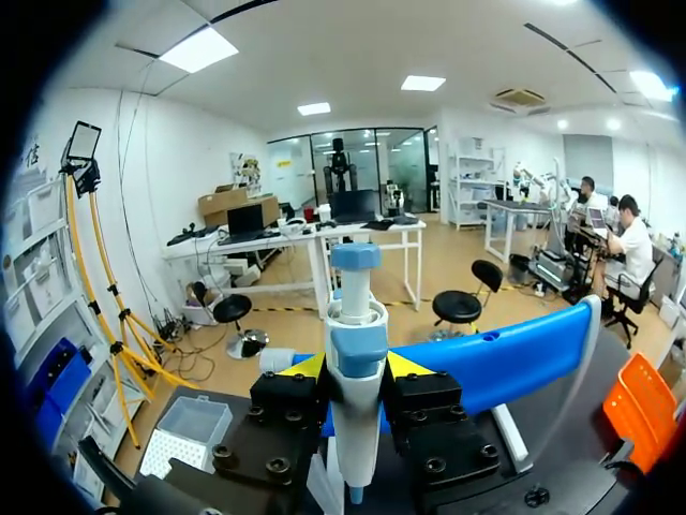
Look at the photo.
Estimate the distance from the camera to the pipette at pixel [356, 321].

~0.3 ft

how far away is the point at [508, 354] from the camera in this shot

~0.4 ft

Is it the point at [414, 159] or the point at [267, 107] that's farther from the camera?

The point at [414, 159]

Taking depth into account, what's the distance between the point at [508, 354] and the point at [267, 107]?

~14.6 ft

Estimate how far from the lens the point at [428, 261] is.

~9.2 ft

